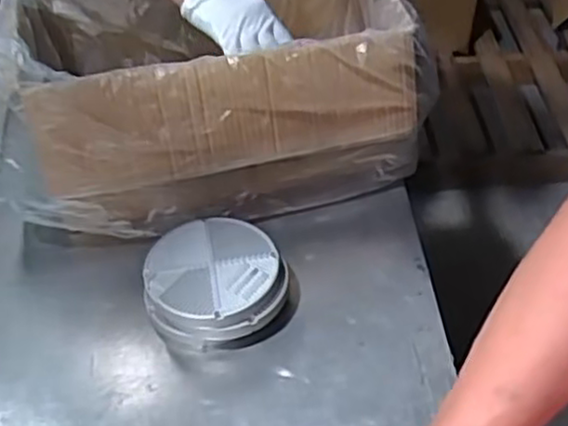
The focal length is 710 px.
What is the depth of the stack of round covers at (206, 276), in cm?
76.6
